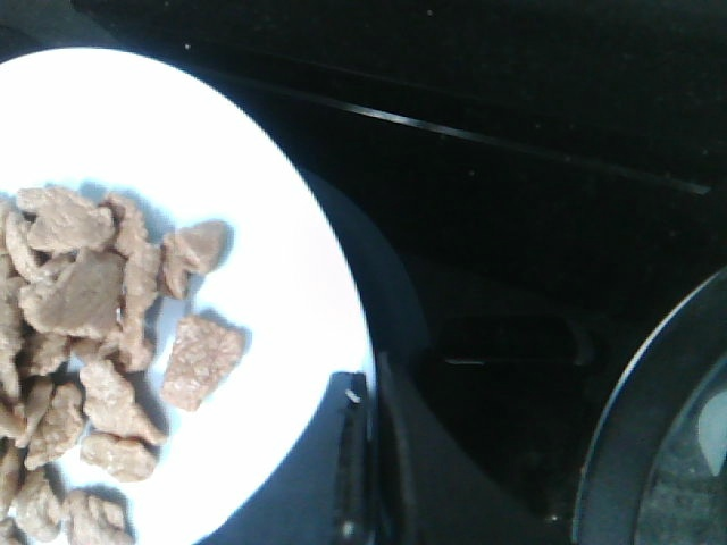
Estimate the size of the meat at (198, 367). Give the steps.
Physical size ≈ 2.5 cm
Edge pixels: (183, 409), (215, 324)
Size in the image = √((215 - 183)² + (409 - 324)²) = 91 px
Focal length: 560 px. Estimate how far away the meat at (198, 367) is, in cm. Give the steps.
Distance from the camera = focal length × physical size / size in the image = 560 × 2.5 / 91 = 15.4 cm
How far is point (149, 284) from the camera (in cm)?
15.6
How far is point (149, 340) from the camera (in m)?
0.159
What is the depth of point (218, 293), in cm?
15.3
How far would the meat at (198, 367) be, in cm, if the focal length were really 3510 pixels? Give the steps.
Distance from the camera = focal length × physical size / size in the image = 3510 × 2.5 / 91 = 96.4 cm
